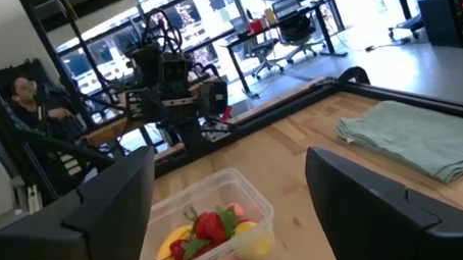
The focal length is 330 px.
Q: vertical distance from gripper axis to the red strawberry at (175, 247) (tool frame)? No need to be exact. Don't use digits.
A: twenty-five centimetres down
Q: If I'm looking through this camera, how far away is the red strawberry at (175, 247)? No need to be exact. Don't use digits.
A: forty-one centimetres
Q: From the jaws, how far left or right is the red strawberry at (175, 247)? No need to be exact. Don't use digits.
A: five centimetres to the left
